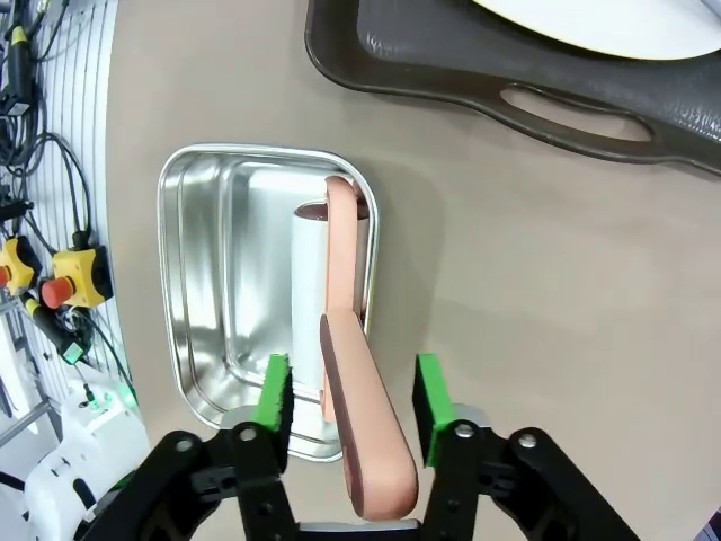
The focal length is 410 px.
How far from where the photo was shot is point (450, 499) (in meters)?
0.078

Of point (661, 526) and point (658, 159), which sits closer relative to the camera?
point (658, 159)

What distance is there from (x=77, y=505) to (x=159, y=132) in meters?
0.560

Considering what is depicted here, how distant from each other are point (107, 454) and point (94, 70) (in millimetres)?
574

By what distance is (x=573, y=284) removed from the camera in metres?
0.215

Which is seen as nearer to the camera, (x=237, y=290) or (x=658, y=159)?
(x=658, y=159)

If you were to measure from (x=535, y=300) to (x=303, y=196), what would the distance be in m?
0.152

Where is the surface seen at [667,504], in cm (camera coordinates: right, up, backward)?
(26.1, -19.3, -23.7)

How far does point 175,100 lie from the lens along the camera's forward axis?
247 mm

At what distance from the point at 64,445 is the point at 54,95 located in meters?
0.547

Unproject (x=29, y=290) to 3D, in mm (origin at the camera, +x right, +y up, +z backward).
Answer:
(-621, -22, -583)

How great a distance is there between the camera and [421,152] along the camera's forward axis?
0.217 meters

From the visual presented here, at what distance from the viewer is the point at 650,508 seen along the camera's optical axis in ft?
0.797

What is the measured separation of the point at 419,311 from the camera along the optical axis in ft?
0.812

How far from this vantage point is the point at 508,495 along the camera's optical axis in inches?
3.76

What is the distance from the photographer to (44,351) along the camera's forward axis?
659mm

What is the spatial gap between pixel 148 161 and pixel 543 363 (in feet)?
1.015

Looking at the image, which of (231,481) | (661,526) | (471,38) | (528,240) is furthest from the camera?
(661,526)

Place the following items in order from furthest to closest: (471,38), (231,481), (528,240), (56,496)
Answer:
(56,496) > (528,240) > (471,38) > (231,481)

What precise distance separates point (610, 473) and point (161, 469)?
304 mm

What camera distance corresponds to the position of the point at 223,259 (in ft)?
0.876

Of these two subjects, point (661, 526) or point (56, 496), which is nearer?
point (661, 526)

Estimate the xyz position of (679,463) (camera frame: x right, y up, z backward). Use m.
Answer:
(0.249, -0.145, -0.224)
